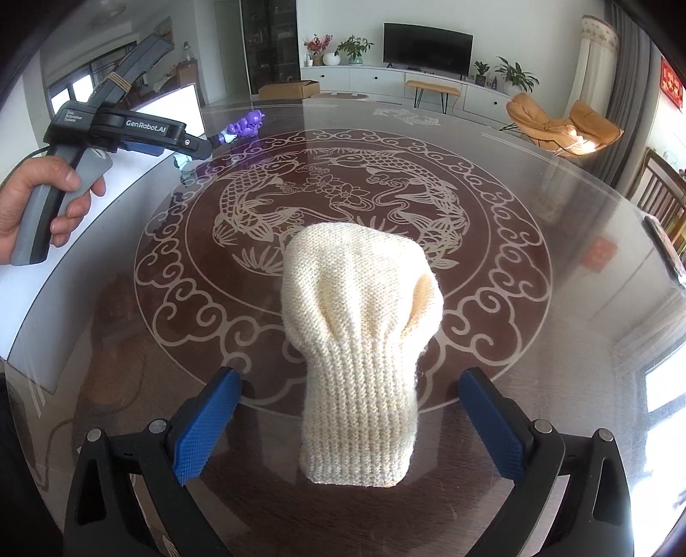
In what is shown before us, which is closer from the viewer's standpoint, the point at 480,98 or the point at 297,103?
the point at 297,103

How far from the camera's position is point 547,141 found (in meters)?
1.11

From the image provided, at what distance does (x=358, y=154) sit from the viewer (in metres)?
0.25

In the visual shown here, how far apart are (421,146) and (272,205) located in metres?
0.20

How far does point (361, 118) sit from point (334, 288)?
0.37 metres

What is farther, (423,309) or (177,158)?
(177,158)

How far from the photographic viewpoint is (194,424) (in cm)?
6.7

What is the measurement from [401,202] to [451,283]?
0.276ft

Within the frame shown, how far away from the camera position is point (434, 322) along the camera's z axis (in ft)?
0.32

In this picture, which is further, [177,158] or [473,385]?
[177,158]

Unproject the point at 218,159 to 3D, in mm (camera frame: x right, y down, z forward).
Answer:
(-162, -167, 268)

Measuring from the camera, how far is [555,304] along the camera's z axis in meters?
0.14

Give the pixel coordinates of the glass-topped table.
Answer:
(536, 171)

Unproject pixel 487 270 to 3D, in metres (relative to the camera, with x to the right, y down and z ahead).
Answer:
(0.091, -0.016, 0.155)

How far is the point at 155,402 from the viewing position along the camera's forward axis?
0.10 metres

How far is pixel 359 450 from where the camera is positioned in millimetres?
76

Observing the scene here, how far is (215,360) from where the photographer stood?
0.12 m

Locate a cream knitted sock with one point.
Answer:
[362,342]

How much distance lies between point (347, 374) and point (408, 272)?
1.73 inches
